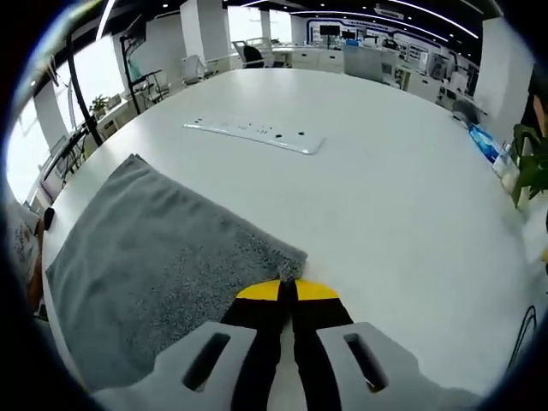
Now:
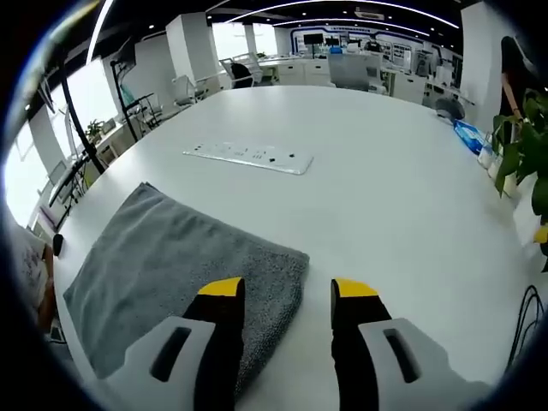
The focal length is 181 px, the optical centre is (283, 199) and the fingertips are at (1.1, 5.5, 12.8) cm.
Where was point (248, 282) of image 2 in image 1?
[231, 276]
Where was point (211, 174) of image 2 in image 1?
[207, 147]
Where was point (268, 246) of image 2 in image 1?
[259, 235]
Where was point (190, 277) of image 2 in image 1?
[164, 263]
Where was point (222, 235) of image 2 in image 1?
[205, 215]
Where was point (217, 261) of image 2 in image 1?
[195, 246]
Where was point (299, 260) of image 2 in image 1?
[292, 261]
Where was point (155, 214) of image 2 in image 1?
[138, 187]
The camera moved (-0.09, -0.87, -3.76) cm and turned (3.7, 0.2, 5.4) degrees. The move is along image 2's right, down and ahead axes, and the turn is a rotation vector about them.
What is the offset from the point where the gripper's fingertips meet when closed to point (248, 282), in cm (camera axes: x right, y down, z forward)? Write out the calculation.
Same point in image 1: (231, 276)
Lens distortion: small
Corrected for the turn = (231, 276) rotated by (-3.7, -0.2, -5.4) degrees = (237, 295)
Disparity in y = 295 - 282 = 13 px
Pixels from centre = 295 - 199 = 96 px
Depth = (focal length × move down - pixels from centre × move ahead) / disparity = (181 × (-0.87) - 96 × (-3.76)) / 13 = (-157.47 - (-360.96)) / 13 = 203.49 / 13 = 15.7 cm
Right of the camera ≈ -3.3 cm
Down from the camera ≈ 8.0 cm
Offset = (right, down, depth) - fingertips = (-3.3, 8.0, 15.7) - (1.1, 5.5, 12.8) = (-4.4, 2.5, 2.9) cm
Between the fingers? no
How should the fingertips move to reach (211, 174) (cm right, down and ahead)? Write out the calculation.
Same point in image 1: (207, 147)
Lens distortion: too large to triangulate
Depth by eye ≈ 29.1 cm
Right of the camera ≈ -12.4 cm
Down from the camera ≈ -4.3 cm
Offset = (right, down, depth) - fingertips = (-12.4, -4.3, 29.1) - (1.1, 5.5, 12.8) = (-13.5, -9.8, 16.3) cm
Between the fingers? no
